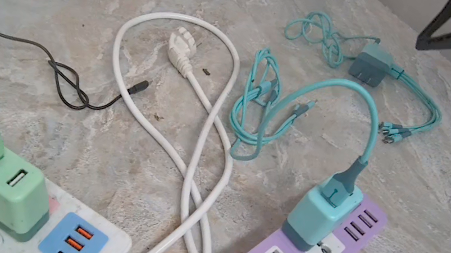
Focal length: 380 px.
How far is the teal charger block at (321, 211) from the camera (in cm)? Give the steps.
True span ~ 2.8 cm
Opposite edges: (305, 195), (336, 226)
Span in the image = sqrt((336 - 305)**2 + (226 - 195)**2) = 44 px
Depth = focal length * true span / span in the image = 380 * 2.8 / 44 = 24.2 cm
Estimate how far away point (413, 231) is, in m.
0.362
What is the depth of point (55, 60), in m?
0.398
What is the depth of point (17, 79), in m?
0.369
